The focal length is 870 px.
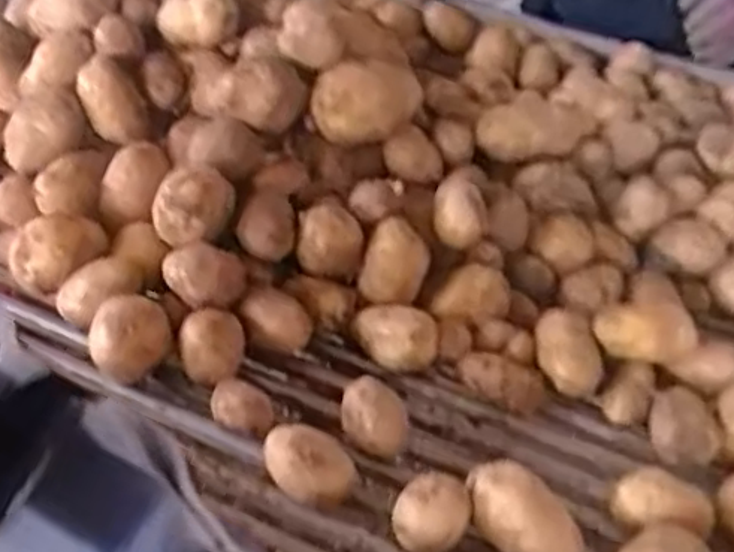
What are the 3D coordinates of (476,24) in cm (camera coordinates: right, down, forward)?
(15.0, -34.7, 125.1)

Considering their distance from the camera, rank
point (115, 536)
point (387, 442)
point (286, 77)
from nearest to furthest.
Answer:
1. point (115, 536)
2. point (387, 442)
3. point (286, 77)

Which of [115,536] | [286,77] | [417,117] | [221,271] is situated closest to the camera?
[115,536]

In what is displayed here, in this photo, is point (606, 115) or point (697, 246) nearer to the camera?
point (697, 246)

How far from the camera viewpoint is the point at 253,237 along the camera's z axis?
0.71 metres

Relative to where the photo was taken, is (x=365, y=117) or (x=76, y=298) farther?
(x=365, y=117)

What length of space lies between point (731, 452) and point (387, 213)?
331 millimetres

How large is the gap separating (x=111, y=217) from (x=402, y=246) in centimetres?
26.1

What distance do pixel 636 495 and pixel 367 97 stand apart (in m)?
0.43

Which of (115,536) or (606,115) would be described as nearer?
(115,536)

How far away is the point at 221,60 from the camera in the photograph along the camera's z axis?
900 mm

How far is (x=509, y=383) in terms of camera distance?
2.280 feet

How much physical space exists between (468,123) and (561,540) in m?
0.49

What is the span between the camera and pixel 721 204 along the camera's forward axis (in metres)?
0.86

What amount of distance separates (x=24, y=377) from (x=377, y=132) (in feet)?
1.72

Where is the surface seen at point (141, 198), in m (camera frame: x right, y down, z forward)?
(-0.200, -0.068, 0.769)

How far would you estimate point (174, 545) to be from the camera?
0.34 metres

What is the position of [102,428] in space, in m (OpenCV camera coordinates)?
(-0.113, 0.065, 0.362)

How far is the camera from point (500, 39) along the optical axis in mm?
1208

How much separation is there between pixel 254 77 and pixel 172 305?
22.0 cm

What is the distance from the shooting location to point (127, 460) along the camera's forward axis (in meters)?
0.35

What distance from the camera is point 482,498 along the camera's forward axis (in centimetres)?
56.2

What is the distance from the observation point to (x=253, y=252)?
28.41 inches
